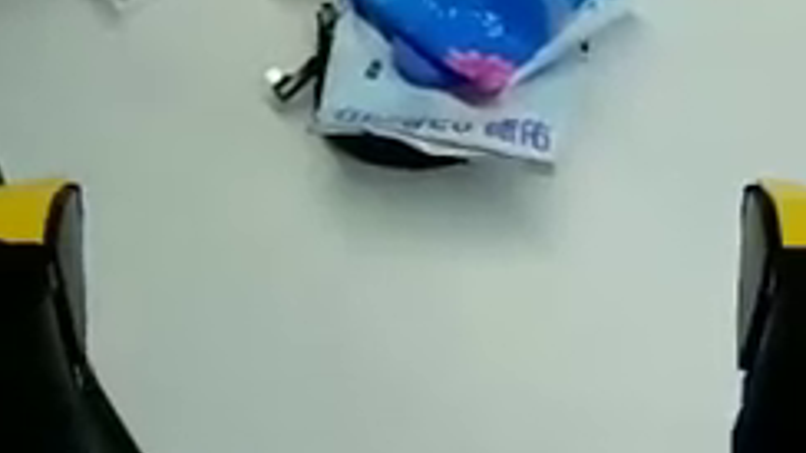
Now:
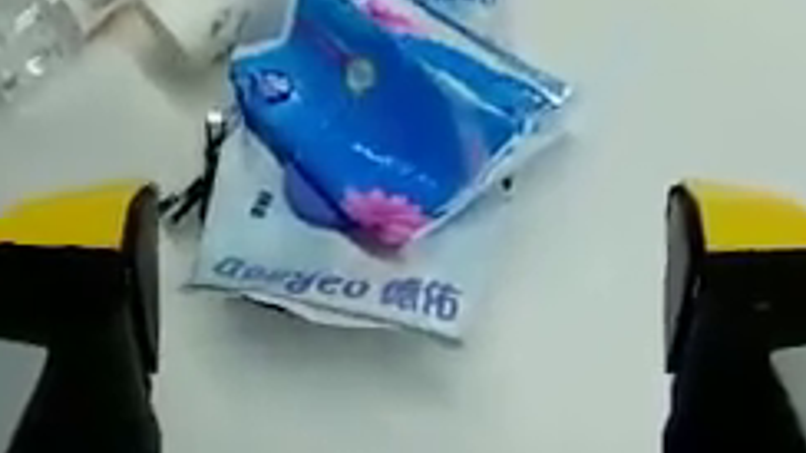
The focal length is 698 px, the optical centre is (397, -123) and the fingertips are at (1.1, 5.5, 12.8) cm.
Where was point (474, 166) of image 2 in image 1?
[556, 29]
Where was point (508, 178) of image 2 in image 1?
[585, 43]
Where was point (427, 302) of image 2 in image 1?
[524, 135]
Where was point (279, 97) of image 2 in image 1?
out of view
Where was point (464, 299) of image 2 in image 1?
[554, 133]
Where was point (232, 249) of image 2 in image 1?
[351, 101]
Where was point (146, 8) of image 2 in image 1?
out of view
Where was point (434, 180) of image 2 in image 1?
[523, 41]
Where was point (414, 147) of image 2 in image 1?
[505, 14]
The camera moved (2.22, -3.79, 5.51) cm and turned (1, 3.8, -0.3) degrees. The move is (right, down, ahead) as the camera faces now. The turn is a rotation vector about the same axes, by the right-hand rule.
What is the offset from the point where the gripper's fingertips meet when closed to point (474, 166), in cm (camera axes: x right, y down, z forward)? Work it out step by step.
Same point in image 1: (556, 29)
Lens distortion: too large to triangulate
Estimated depth ≈ 24.4 cm
Right of the camera ≈ 2.8 cm
Down from the camera ≈ 10.8 cm
Offset = (right, down, depth) - fingertips = (2.8, 10.8, 24.4) - (1.1, 5.5, 12.8) = (1.7, 5.3, 11.6) cm
Between the fingers? no
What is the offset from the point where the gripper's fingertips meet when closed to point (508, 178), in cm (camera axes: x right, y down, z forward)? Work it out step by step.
Same point in image 1: (585, 43)
Lens distortion: too large to triangulate
Estimated depth ≈ 26.2 cm
Right of the camera ≈ 4.5 cm
Down from the camera ≈ 12.2 cm
Offset = (right, down, depth) - fingertips = (4.5, 12.2, 26.2) - (1.1, 5.5, 12.8) = (3.4, 6.7, 13.4) cm
Between the fingers? no
